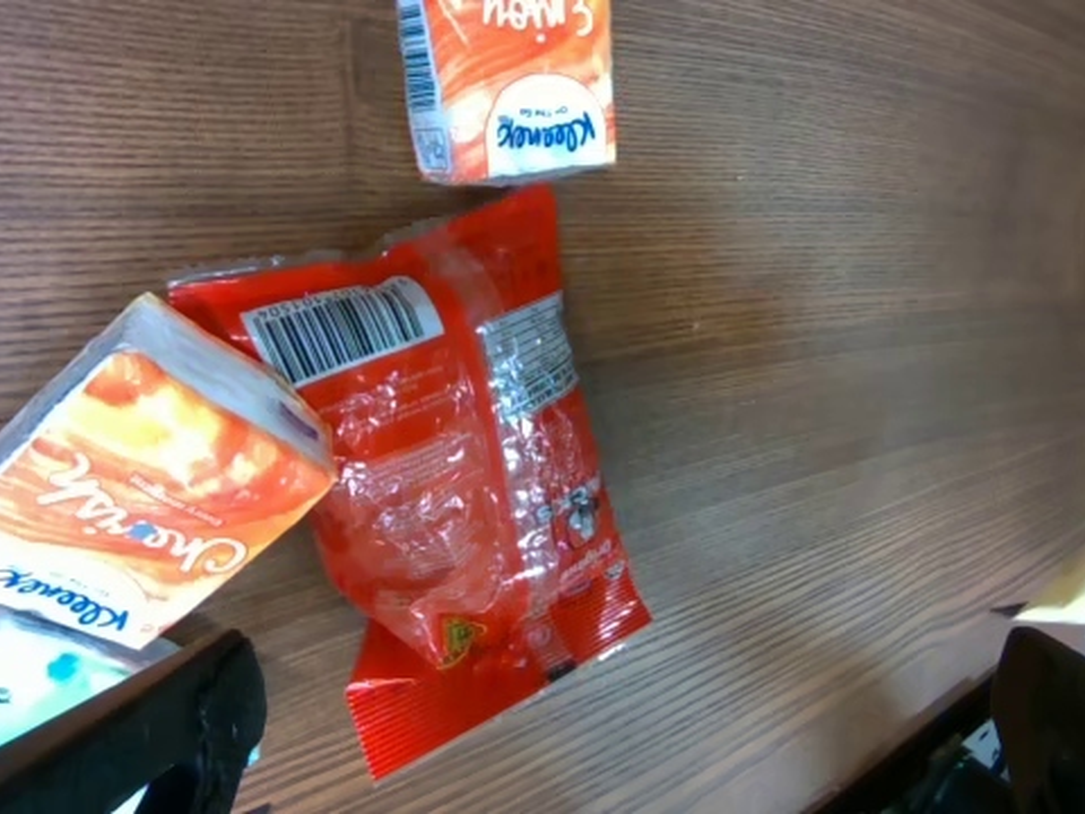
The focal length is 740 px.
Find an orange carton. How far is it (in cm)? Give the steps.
Pixel: (154, 471)
Opposite edges: (15, 608), (257, 366)
Span in pixels = √((257 − 15)² + (608 − 366)²) = 342 px
True span ≈ 7.1 cm
Distance = focal length × true span / span in pixels = 740 × 7.1 / 342 = 15.4 cm
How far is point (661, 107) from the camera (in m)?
0.26
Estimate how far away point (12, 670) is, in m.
0.15
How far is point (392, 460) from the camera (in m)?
0.19
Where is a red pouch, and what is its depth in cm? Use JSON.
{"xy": [414, 340], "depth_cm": 18.9}
